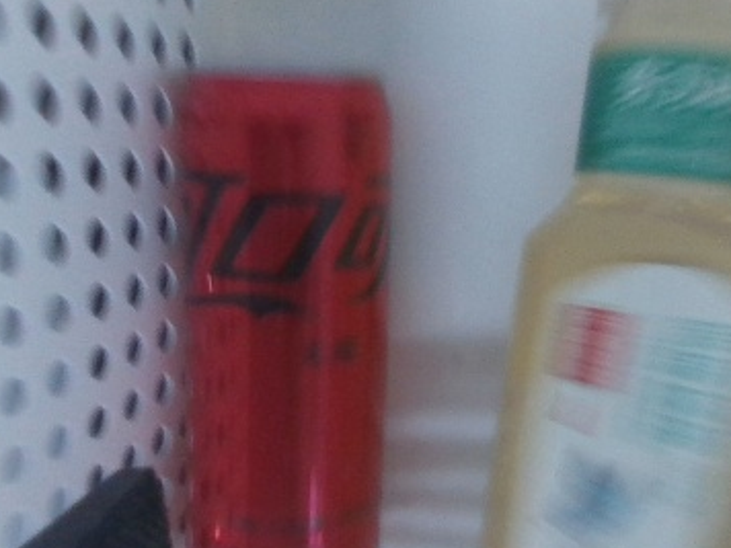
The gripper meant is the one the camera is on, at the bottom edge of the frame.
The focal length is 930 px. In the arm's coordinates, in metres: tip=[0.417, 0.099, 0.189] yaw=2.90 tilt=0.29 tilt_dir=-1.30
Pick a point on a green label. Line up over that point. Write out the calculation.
Green label: at (672, 115)
Where the gripper would land: (530, 331)
Error right in the picture ≈ 0.036 m
Error up in the picture ≈ 0.058 m
Picture right, in the arm's axes = (cos(yaw), sin(yaw)) = (cos(2.90), sin(2.90)) = (-0.971, 0.239)
Picture up, in the arm's axes = (-sin(yaw), cos(yaw)) = (-0.239, -0.971)
Move = error right × picture right + error up × picture up = 0.036 × (-0.971, 0.239) + 0.058 × (-0.239, -0.971) = (-0.049, -0.048) m
Target = tip + move = (0.417, 0.099) + (-0.049, -0.048) = (0.368, 0.051) m
Distance to move = √((-0.049)² + (-0.048)²) = 0.069 m
Lined up to begin with (within 0.02 m)? 0.069 ≥ 0.02, so no
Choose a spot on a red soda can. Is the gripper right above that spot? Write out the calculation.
Red soda can: at (280, 339)
Where the gripper would land: (530, 331)
Error right in the picture ≈ -0.058 m
Error up in the picture ≈ 0.008 m
Picture right, in the arm's axes = (cos(yaw), sin(yaw)) = (cos(2.90), sin(2.90)) = (-0.971, 0.239)
Picture up, in the arm's axes = (-sin(yaw), cos(yaw)) = (-0.239, -0.971)
Move = error right × picture right + error up × picture up = -0.058 × (-0.971, 0.239) + 0.008 × (-0.239, -0.971) = (0.054, -0.022) m
Target = tip + move = (0.417, 0.099) + (0.054, -0.022) = (0.471, 0.077) m
Distance to move = √(0.054² + (-0.022)²) = 0.058 m
Lined up (within 0.02 m)? 0.058 ≥ 0.02, so no
